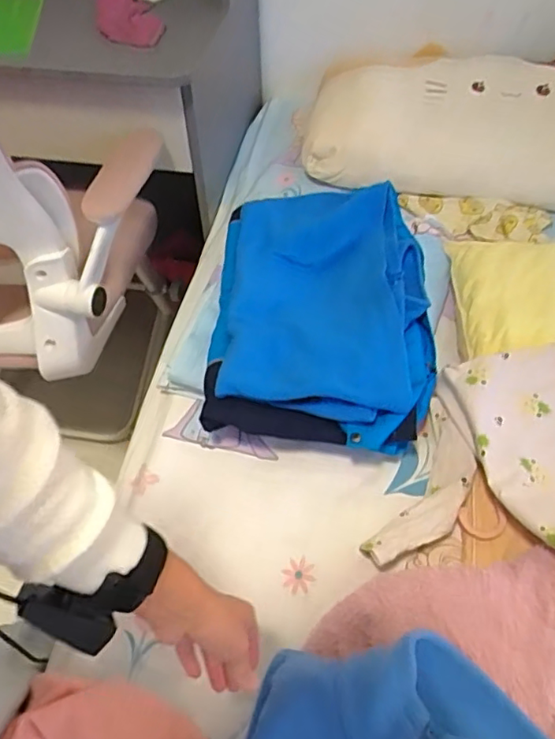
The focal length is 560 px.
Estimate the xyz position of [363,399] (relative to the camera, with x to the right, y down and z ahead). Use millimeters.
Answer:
(107, 37, 698)

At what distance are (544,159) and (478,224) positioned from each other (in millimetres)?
170

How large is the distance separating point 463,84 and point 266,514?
3.041 ft

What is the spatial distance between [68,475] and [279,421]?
0.411 m

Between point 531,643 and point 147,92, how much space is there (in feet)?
2.948

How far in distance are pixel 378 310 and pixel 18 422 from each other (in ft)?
1.856

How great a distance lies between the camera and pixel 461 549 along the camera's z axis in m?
0.691

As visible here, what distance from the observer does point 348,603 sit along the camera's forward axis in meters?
0.592

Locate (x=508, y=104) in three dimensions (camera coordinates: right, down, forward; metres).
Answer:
(0.445, -0.511, 1.088)

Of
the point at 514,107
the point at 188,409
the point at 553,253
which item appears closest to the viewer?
the point at 188,409

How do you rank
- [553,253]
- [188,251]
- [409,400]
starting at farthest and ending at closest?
[188,251], [553,253], [409,400]

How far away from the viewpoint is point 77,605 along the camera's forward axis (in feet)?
1.268

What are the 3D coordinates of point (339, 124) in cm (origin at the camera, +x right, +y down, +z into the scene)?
(11.6, -45.8, 105.5)

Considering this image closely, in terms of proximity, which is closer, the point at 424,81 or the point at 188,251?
the point at 424,81

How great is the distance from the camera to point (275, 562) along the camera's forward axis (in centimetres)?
67.6

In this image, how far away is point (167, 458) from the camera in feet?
2.508

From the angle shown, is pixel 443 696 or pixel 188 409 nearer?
pixel 443 696

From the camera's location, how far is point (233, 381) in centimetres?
73.4

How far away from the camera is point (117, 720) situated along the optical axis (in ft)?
1.810

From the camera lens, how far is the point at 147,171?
3.371 ft

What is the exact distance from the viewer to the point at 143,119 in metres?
0.930

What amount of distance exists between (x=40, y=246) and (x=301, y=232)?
0.384m

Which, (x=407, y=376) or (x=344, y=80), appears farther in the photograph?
(x=344, y=80)
